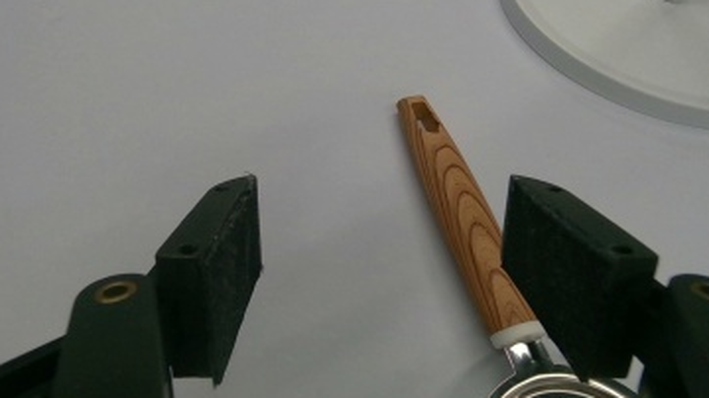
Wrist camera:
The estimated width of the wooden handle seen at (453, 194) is 20 millimeters.
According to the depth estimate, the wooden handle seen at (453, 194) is 173 millimeters from the camera.
